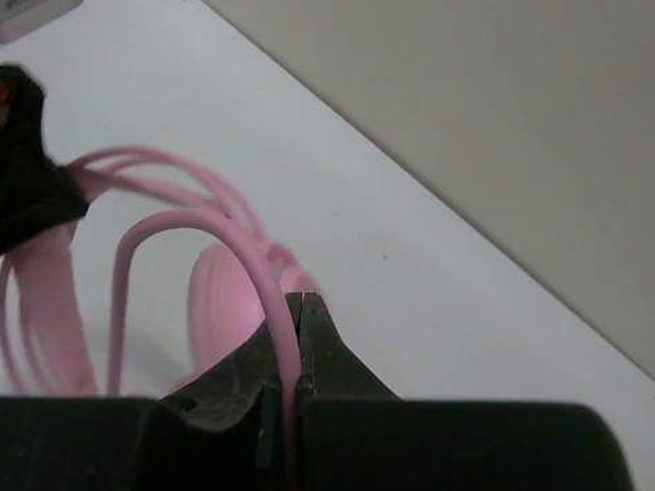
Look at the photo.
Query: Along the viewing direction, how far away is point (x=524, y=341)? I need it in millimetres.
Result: 708
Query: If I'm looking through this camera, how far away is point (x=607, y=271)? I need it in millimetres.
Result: 697
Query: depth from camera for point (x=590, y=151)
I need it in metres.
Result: 0.604
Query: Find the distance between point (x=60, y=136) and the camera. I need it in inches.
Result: 22.6
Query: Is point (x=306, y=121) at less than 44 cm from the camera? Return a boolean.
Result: false
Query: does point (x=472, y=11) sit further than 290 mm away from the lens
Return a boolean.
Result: true
